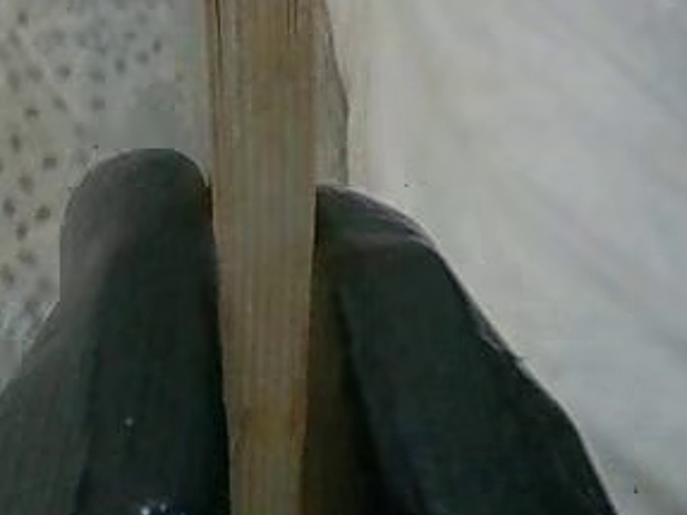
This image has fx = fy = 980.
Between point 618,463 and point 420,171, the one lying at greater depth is point 420,171.
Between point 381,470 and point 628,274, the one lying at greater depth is point 628,274.
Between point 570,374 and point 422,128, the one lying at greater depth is point 422,128.
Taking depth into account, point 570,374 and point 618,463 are 1.3in apart.
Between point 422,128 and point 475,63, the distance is 1.8in.
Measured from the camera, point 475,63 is 18.6in away.
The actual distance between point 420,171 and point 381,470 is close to 15.1in.
